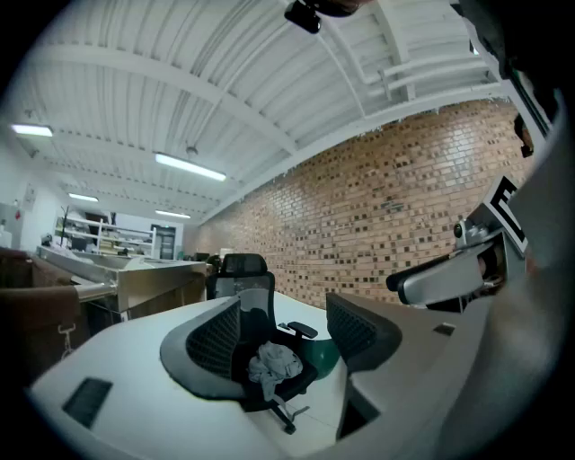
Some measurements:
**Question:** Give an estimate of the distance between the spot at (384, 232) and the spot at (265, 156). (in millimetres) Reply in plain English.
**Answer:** roughly 2283 mm

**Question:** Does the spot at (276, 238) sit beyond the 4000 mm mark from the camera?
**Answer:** no

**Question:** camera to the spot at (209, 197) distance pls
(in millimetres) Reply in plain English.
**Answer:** The depth is 3902 mm.

